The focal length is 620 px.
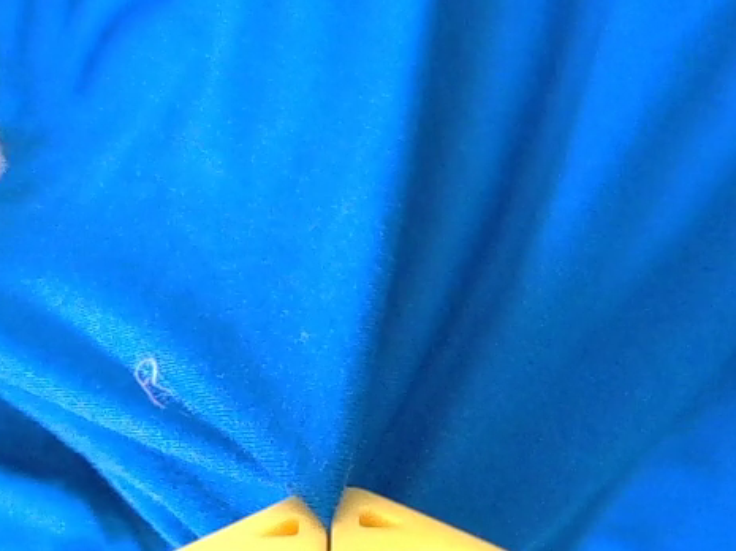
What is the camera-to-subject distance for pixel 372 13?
0.192m

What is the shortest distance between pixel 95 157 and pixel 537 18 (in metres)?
0.170

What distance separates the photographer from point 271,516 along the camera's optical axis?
0.081 metres

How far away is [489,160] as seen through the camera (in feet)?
0.583

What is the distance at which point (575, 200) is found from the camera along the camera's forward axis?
0.558 feet

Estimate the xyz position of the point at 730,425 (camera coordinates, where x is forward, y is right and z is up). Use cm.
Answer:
(16.3, 9.2, -3.8)

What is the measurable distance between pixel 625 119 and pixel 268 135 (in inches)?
4.21

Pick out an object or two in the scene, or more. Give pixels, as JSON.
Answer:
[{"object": "t-shirt", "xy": [334, 225]}]

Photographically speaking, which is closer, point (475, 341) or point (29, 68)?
point (475, 341)

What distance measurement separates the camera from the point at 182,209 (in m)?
0.206

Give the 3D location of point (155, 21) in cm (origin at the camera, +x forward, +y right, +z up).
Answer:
(24.8, -8.7, 10.4)

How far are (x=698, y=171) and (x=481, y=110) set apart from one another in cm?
5.8

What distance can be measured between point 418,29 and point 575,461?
127mm

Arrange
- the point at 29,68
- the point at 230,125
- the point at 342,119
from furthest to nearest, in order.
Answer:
the point at 29,68, the point at 230,125, the point at 342,119

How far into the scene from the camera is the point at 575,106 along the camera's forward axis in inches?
6.91

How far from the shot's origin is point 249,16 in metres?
0.218

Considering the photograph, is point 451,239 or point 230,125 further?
point 230,125

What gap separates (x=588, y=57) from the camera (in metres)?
0.176
